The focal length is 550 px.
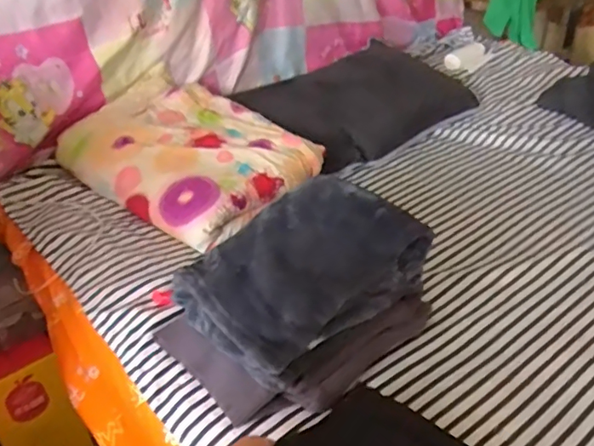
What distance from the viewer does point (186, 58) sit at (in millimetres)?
1318

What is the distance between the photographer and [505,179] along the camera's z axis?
4.029 feet

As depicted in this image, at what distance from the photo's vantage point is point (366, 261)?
0.730m

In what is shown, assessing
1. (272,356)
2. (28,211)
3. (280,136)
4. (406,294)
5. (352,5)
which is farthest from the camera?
(352,5)

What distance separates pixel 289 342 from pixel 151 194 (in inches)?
19.65

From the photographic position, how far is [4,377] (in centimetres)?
98.0

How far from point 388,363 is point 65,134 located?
0.832 m

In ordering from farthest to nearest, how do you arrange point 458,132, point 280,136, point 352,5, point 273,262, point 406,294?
point 352,5 > point 458,132 > point 280,136 > point 406,294 > point 273,262

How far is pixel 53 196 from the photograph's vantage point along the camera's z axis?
109.2 cm

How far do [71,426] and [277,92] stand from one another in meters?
0.876

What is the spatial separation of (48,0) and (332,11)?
2.443 feet

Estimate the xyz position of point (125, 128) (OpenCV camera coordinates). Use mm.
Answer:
(-358, -198, 1152)

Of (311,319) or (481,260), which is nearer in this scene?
(311,319)

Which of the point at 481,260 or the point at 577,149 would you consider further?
the point at 577,149

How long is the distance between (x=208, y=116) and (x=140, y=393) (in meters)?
0.684

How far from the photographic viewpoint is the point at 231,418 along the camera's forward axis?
0.684 metres

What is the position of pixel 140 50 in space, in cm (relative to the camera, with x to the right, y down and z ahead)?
(-35.0, -38.6, 123.8)

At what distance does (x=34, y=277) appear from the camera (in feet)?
3.190

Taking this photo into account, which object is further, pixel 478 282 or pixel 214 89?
pixel 214 89

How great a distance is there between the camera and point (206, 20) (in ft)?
4.284

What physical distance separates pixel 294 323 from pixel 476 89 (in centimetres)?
109.6

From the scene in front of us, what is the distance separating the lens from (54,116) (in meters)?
1.155

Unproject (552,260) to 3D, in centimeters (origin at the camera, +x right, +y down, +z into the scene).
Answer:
(45.7, 6.6, 98.8)
